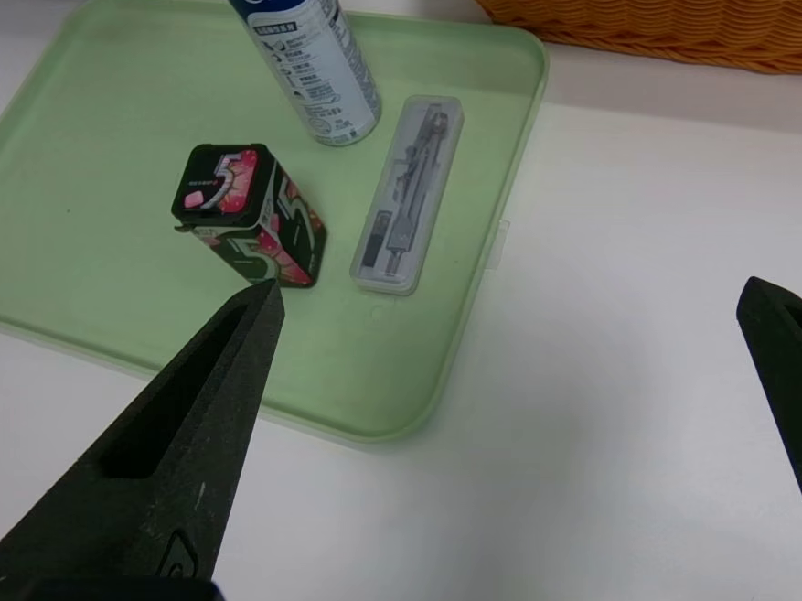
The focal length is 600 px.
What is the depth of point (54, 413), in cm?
34.0
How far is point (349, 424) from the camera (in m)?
0.303
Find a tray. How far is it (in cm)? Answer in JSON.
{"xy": [50, 173], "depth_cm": 41.0}
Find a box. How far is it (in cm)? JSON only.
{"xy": [246, 214], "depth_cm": 26.5}
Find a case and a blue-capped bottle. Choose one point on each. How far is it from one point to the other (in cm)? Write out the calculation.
Case: at (407, 197), depth ~ 33.2 cm
Blue-capped bottle: at (315, 63), depth ~ 30.7 cm
Gap across the image ~ 7.9 cm
Depth gap = 33.2 - 30.7 = 2.5 cm
Straight-line distance = sqrt(gap across the image**2 + depth gap**2) = sqrt(7.9**2 + 2.5**2) = 8.3 cm
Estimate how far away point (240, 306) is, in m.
0.105
